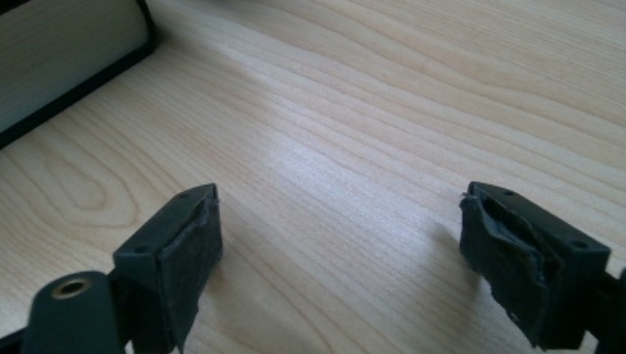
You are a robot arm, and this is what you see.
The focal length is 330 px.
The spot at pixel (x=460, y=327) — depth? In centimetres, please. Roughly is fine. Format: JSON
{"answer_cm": 9}
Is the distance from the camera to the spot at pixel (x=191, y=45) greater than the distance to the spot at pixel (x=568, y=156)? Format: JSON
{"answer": true}
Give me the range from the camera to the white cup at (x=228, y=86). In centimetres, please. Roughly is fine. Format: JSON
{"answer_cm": null}
